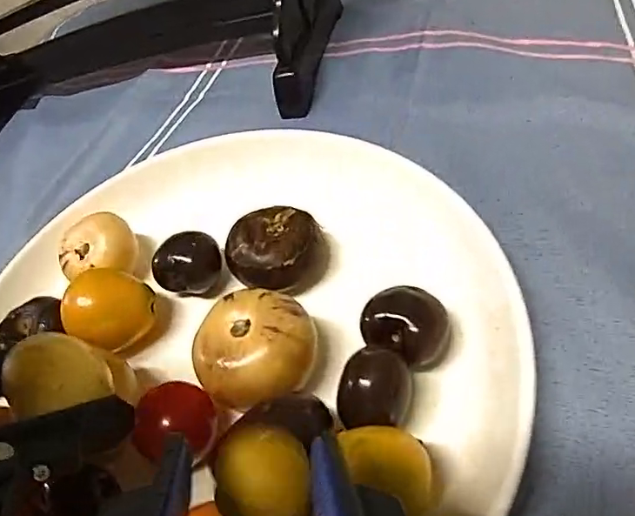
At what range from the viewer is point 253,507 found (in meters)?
0.124

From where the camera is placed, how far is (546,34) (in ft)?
0.949

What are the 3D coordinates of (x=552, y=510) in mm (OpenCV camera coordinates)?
(78, 77, 145)

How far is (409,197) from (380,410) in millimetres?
92

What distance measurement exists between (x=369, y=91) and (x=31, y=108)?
13.61 inches

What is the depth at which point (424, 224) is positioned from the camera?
0.210 meters

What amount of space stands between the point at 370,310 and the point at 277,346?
3.6cm

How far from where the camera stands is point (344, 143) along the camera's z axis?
0.239m

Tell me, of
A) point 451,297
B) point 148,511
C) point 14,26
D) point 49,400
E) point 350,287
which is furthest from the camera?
point 14,26

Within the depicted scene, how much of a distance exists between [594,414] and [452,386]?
0.170 feet

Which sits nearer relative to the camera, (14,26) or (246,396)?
(246,396)

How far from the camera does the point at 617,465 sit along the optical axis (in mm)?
146

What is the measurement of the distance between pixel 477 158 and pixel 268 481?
0.183 meters

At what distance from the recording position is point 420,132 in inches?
10.70

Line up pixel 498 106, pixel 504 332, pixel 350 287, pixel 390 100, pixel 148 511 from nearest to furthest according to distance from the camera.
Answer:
pixel 148 511 < pixel 504 332 < pixel 350 287 < pixel 498 106 < pixel 390 100

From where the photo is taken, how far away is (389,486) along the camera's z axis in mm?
136

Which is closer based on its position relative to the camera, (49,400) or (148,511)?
(148,511)

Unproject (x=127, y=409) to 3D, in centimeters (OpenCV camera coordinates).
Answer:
(-5.8, 4.6, 15.2)

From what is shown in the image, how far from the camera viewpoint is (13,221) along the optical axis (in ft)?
1.107

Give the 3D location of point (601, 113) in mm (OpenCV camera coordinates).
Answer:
(144, -75, 237)

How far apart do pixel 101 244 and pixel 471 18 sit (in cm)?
27.1

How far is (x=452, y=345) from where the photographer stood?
182mm

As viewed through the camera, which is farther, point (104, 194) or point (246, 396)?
point (104, 194)
